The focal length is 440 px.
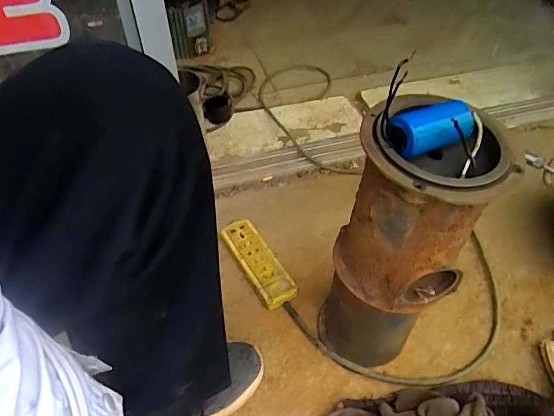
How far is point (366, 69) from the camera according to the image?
42.06 inches

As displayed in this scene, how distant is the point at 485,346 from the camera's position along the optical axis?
2.222ft

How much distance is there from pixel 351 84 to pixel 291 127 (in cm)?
20.8

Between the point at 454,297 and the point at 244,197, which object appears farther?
the point at 244,197

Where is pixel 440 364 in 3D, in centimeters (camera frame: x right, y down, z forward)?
(24.5, 23.4, 65.8)

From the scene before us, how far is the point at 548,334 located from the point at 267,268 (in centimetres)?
45.3

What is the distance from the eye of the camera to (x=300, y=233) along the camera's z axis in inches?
31.78

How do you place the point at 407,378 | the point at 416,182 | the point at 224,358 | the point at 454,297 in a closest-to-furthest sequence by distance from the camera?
1. the point at 416,182
2. the point at 224,358
3. the point at 407,378
4. the point at 454,297

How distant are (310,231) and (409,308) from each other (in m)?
0.322

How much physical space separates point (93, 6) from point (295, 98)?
48.3cm

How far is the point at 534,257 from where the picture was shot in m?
0.781

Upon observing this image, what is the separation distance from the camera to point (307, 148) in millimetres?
987

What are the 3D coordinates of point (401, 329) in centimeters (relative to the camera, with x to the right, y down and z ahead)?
(15.9, 15.5, 56.3)

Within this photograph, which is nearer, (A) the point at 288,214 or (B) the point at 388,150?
(B) the point at 388,150

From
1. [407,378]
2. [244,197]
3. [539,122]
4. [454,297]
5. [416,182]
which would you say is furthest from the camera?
[539,122]

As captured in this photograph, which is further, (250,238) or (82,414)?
(250,238)

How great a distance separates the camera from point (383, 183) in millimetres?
403

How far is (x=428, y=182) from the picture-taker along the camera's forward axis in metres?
0.373

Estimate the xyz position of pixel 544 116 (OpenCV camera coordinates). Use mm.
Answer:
(663, -225, 1090)

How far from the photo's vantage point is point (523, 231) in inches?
31.62

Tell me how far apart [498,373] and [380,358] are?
19.5 centimetres

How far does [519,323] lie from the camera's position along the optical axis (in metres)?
0.705

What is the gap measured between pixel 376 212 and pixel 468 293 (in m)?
0.389
